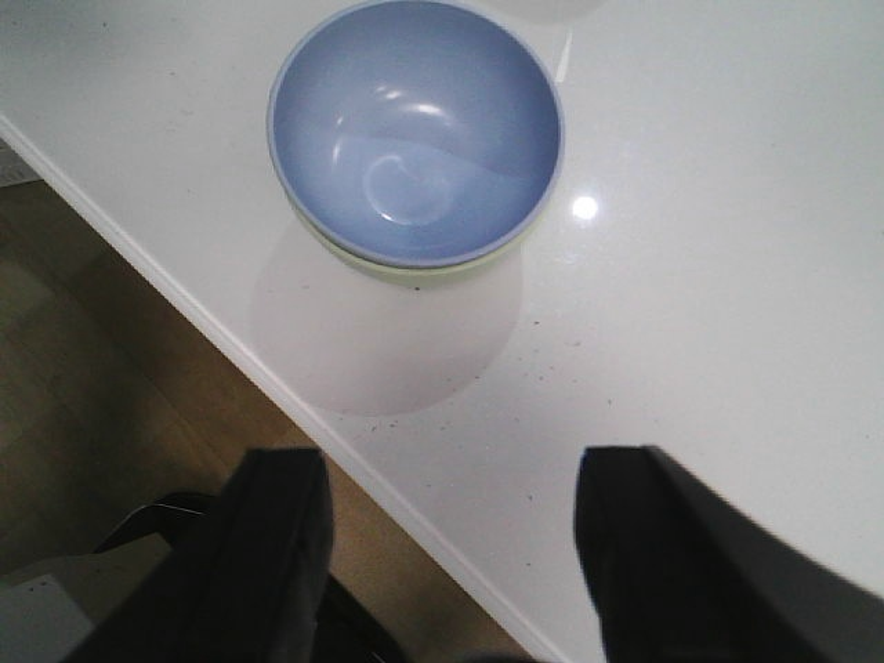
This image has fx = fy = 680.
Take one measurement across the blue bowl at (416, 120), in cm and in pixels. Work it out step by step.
True size: about 13.4 cm
Opposite edges: (268, 133), (561, 133)
Size in the image = 561 - 268 = 293 px
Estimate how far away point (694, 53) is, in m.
0.421
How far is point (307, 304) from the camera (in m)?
0.358
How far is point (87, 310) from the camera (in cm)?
113.3
